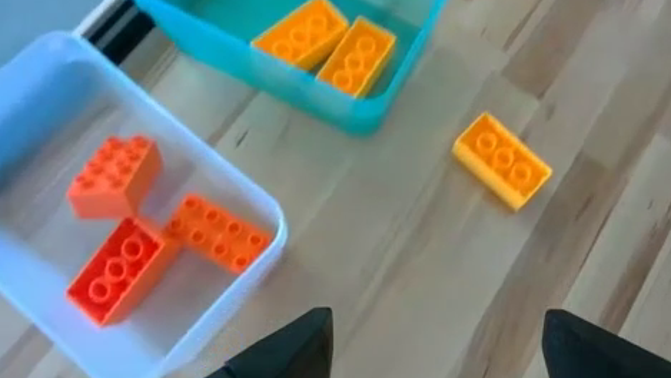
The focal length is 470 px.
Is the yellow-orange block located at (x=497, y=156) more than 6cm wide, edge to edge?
nope
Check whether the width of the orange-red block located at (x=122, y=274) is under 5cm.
yep
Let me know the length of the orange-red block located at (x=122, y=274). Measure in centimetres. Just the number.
6.5
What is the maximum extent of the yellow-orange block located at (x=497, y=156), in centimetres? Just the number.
6.7
